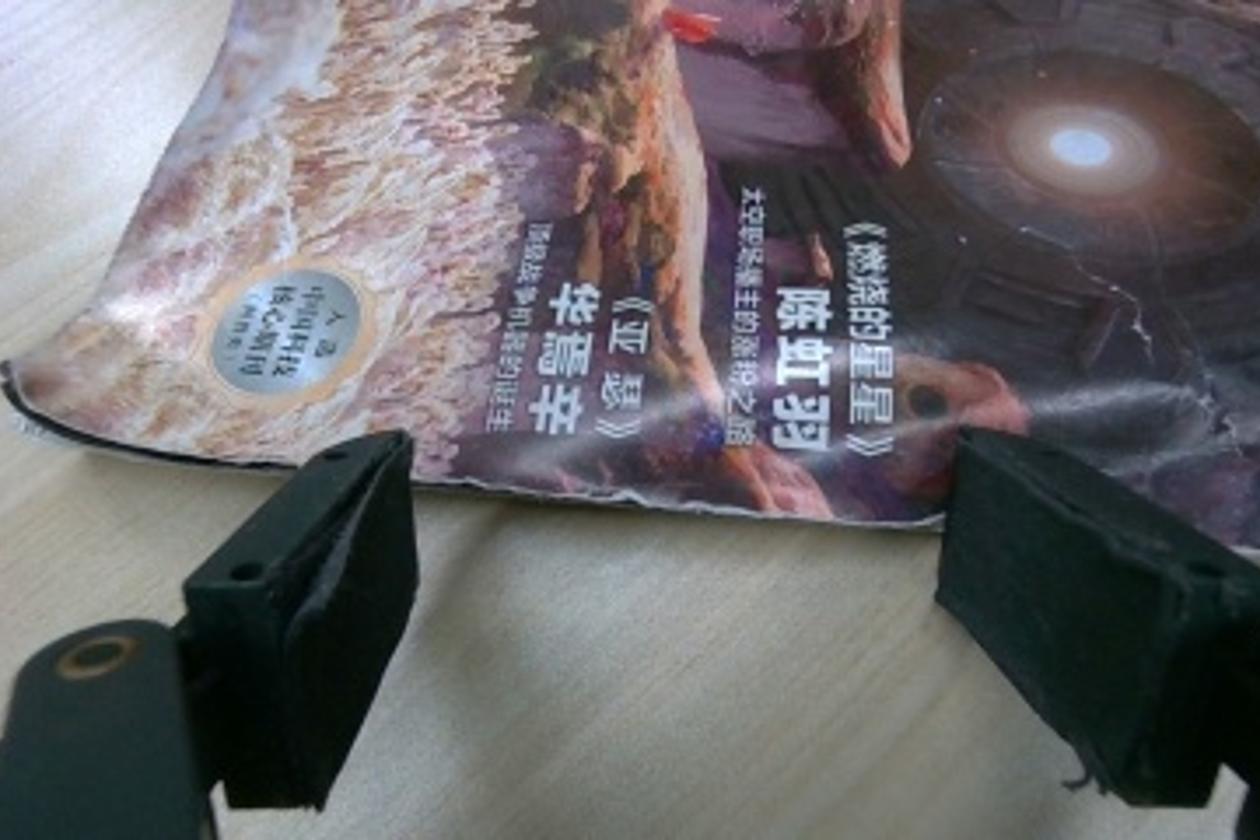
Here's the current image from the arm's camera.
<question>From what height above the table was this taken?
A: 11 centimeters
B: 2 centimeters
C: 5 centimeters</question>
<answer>A</answer>
